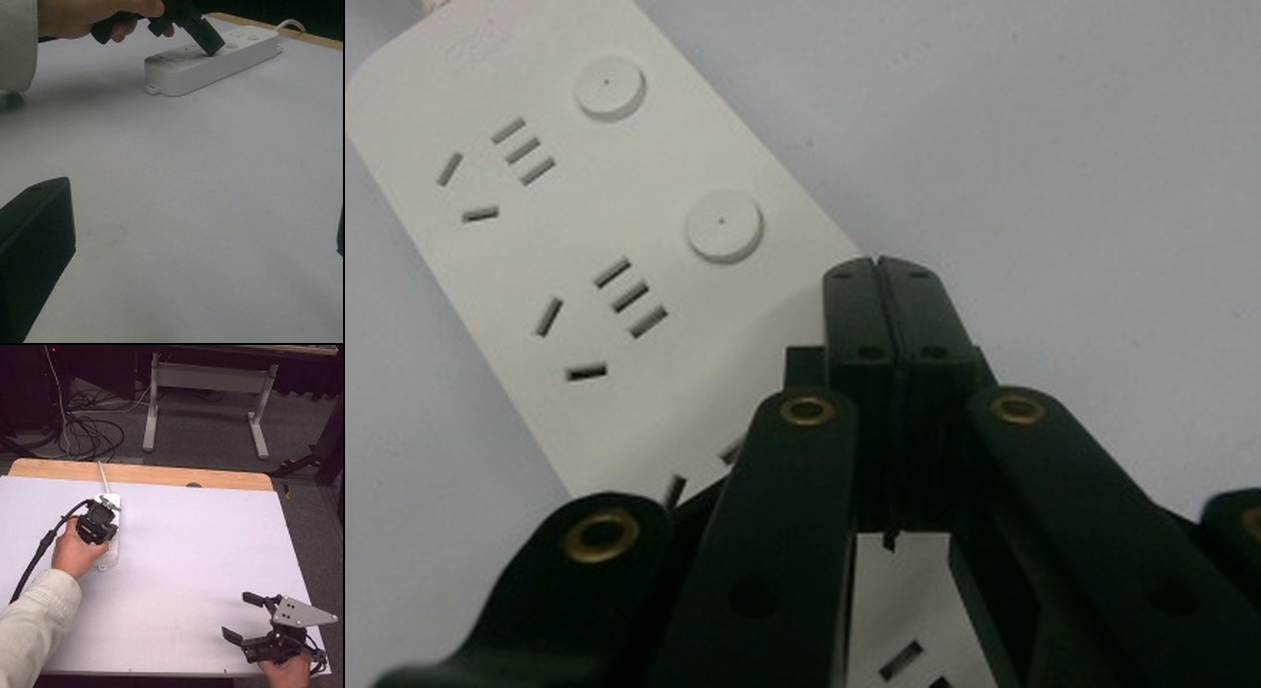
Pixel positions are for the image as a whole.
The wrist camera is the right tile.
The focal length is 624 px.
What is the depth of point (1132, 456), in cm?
13.1
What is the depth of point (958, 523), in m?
0.082
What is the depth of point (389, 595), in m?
0.136
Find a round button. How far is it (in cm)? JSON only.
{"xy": [728, 225], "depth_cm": 11.9}
